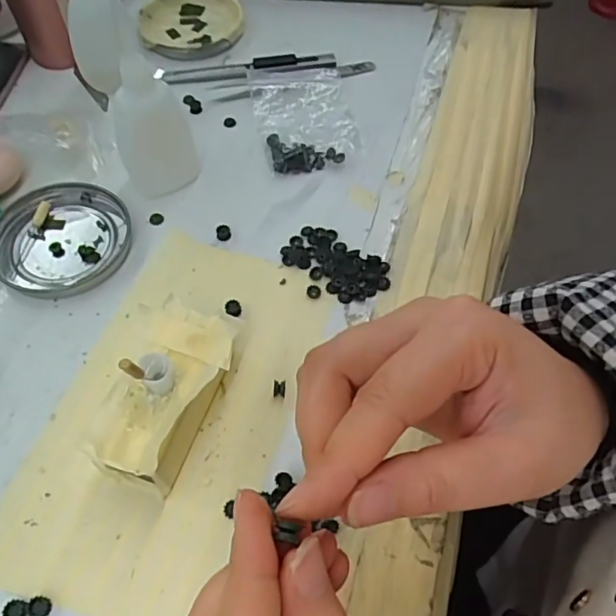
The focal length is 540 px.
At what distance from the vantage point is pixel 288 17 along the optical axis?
0.462 m

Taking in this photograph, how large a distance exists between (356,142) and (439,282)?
0.112 meters

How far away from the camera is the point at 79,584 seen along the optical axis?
225mm

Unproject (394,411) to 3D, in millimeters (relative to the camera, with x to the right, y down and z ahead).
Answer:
(25, 30, 157)

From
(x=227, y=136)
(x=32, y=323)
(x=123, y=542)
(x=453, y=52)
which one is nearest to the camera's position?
(x=123, y=542)

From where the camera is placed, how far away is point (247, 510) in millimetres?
148

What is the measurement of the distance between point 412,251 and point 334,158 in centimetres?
8.4

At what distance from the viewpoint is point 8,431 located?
259mm

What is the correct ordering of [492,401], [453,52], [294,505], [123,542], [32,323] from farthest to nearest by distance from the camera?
1. [453,52]
2. [32,323]
3. [123,542]
4. [492,401]
5. [294,505]

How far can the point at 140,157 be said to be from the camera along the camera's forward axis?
32.2 cm

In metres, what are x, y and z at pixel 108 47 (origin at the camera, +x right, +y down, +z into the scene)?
(-0.136, -0.176, 0.371)

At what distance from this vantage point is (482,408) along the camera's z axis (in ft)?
0.578

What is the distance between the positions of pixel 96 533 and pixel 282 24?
414 millimetres

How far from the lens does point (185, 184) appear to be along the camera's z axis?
344 mm

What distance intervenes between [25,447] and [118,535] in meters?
0.065

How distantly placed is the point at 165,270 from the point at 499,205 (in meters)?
0.209

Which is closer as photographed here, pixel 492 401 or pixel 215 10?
pixel 492 401

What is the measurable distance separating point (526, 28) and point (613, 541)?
40.8 centimetres

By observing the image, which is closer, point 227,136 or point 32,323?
point 32,323

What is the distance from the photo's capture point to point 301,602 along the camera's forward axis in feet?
0.462

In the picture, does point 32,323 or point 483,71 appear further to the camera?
point 483,71

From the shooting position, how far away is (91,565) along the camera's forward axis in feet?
0.751

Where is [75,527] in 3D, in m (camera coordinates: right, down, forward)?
(-0.104, 0.098, 0.238)
